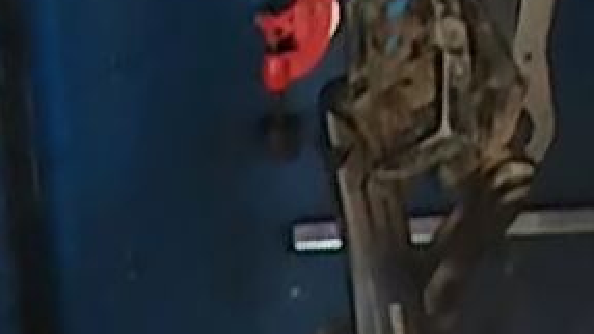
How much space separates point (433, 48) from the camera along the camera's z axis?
1.873 ft

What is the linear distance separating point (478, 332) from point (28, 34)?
0.45 meters

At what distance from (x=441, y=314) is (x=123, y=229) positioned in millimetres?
253

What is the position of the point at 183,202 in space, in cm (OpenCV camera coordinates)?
(-7.9, 2.5, 86.0)

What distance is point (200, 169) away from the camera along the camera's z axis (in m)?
0.85

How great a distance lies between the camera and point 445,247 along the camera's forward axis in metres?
0.67

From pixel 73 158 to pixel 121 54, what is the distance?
80mm

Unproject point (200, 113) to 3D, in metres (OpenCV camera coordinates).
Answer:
(-0.065, -0.036, 0.833)

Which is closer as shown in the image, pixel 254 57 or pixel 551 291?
pixel 254 57

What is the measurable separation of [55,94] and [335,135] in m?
0.23

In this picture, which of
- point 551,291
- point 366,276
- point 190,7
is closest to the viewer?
point 366,276

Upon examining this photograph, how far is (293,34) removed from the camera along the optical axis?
0.82 m

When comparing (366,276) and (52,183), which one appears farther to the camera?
(52,183)

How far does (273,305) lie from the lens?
2.988 feet

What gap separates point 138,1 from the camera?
80.3 centimetres

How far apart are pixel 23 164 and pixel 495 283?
1.267ft

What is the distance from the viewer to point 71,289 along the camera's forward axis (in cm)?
86.6

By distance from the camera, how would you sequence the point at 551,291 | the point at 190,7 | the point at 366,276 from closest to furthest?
the point at 366,276 → the point at 190,7 → the point at 551,291

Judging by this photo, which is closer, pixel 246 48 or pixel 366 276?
pixel 366 276

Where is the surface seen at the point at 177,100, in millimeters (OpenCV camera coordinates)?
(-80, -45, 827)

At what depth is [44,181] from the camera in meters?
0.83

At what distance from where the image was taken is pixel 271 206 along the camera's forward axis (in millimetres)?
874

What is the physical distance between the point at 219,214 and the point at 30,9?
19.6 centimetres
